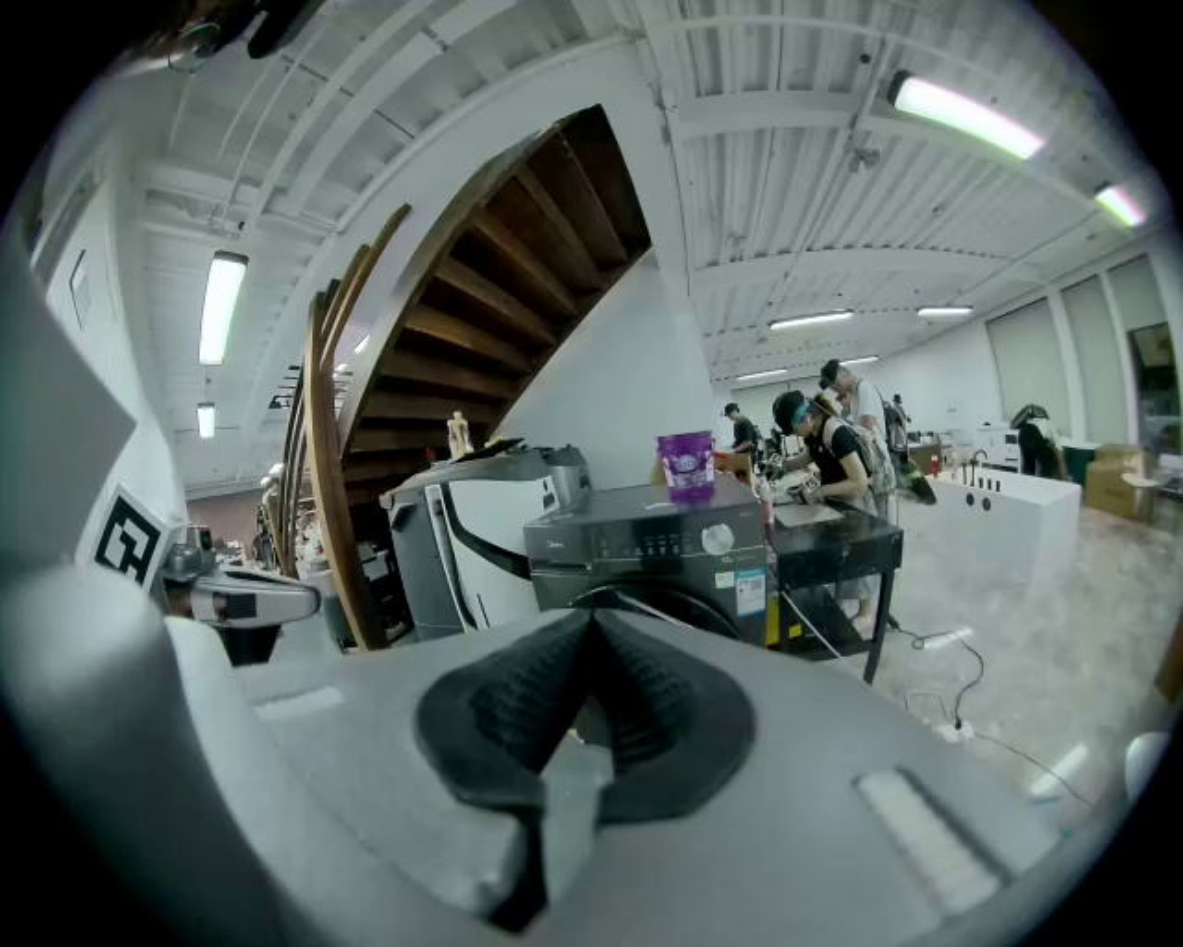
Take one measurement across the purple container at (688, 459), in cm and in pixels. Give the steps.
Real span ≈ 13.2 cm
Edges: (664, 470), (712, 465)
Span in pixels = √((712 − 664)² + (470 − 465)²) = 48 px
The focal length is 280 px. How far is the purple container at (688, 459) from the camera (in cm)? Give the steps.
Distance = focal length × real span / span in pixels = 280 × 13.2 / 48 = 77.0 cm
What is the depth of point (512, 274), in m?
1.31
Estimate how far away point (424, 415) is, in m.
1.62
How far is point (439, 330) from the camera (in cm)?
124.4
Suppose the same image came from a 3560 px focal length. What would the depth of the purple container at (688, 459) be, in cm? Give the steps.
Distance = focal length × real span / span in pixels = 3560 × 13.2 / 48 = 979.0 cm
